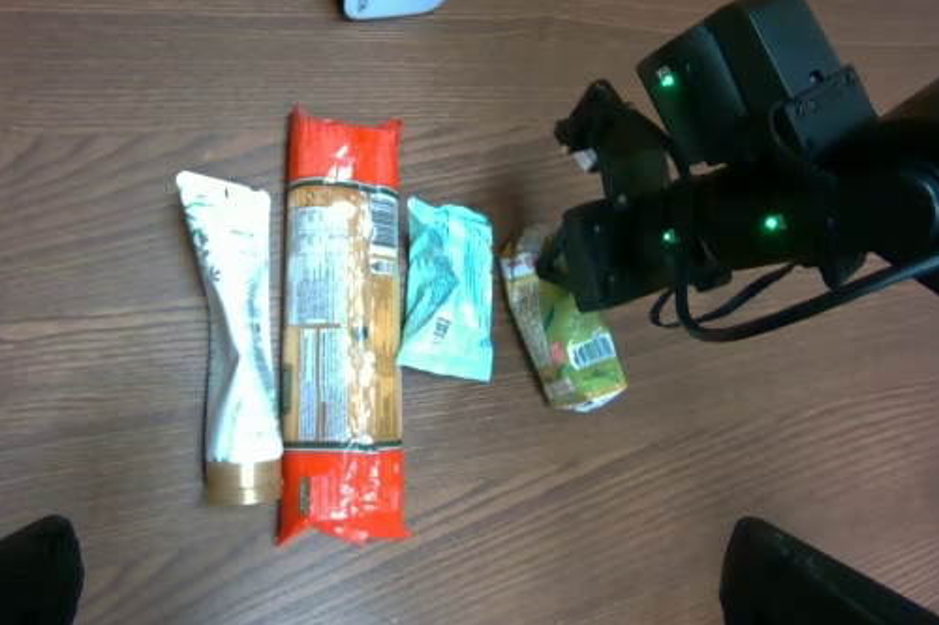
- the green packet seen at (566,335) side-to-side offset relative to the gripper: Right 131mm.
- fingertip-to-white tube seen at (228,211) lateral offset: Left 106mm.
- distance from camera to the green packet seen at (566,335): 456mm.
- remaining TCP advance to the white tube seen at (228,211): 323mm.
